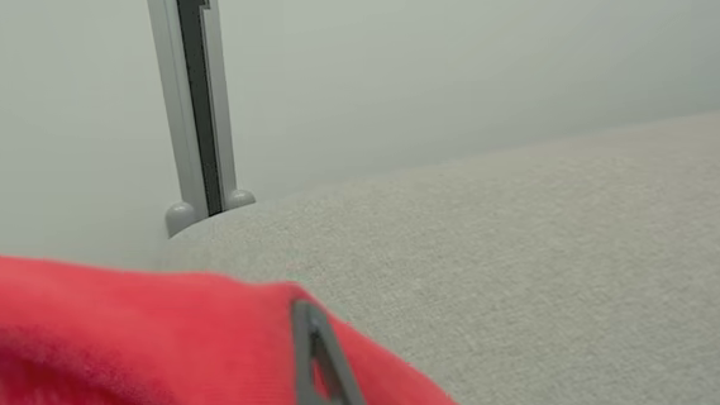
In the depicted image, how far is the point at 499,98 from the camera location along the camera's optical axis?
91.5 cm

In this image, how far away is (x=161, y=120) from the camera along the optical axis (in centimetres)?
72.3

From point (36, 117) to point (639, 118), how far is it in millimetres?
879

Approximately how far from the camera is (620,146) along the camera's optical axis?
576 mm

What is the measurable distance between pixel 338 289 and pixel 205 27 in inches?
17.27

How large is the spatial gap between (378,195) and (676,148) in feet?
0.85

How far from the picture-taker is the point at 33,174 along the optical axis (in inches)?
26.62

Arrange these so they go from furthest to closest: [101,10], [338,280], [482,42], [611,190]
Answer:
[482,42] → [101,10] → [611,190] → [338,280]

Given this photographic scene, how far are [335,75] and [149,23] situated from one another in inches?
9.17

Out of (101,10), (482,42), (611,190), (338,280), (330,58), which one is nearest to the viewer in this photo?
(338,280)

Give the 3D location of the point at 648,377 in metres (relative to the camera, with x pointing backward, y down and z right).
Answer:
(-0.303, 0.084, 0.137)

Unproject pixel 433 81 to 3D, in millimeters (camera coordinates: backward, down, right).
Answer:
(-859, -157, 93)

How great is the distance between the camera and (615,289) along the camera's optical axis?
36.7 centimetres

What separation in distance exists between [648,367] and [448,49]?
0.61 metres

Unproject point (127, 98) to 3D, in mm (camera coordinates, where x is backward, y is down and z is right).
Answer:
(-694, -119, -264)

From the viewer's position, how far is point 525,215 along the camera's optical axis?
1.485ft

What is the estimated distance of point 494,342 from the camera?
32.8 cm

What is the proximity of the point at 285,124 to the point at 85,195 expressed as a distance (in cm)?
26.1

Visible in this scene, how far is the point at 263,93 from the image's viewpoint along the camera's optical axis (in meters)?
0.77

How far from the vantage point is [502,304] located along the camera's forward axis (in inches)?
14.00

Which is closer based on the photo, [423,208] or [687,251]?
[687,251]

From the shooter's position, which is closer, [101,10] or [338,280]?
[338,280]
